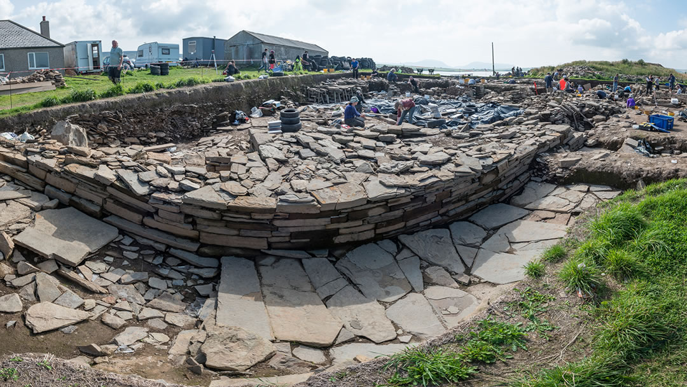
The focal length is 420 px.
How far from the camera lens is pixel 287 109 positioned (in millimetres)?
9828

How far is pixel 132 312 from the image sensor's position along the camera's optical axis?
16.2 feet

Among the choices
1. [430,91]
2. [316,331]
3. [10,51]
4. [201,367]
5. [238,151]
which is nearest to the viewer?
[201,367]

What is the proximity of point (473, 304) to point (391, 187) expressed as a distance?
2098 millimetres

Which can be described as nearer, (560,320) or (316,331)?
(560,320)

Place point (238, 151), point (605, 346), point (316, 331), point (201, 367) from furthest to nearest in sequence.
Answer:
point (238, 151), point (316, 331), point (201, 367), point (605, 346)

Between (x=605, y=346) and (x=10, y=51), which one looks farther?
(x=10, y=51)

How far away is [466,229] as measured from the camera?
275 inches

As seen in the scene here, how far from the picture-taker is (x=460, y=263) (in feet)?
20.3

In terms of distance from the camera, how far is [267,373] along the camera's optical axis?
12.9 feet

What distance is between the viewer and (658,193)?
591 centimetres

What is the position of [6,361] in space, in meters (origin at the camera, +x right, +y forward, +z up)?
(-2.72, 3.40, -1.36)

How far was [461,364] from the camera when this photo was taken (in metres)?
3.35

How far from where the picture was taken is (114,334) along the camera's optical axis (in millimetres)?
4508

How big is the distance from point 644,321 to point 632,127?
9422mm

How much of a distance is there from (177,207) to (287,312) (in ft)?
7.51

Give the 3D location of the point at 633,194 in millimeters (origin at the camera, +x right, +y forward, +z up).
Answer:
(4227, 6121, -14)

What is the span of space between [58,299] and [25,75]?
50.2 feet

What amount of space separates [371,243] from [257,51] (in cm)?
2168

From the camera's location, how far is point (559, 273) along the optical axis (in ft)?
14.6

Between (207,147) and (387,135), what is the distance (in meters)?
4.37

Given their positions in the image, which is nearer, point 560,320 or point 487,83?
point 560,320

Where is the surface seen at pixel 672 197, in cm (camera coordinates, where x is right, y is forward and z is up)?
(395, 504, -4)
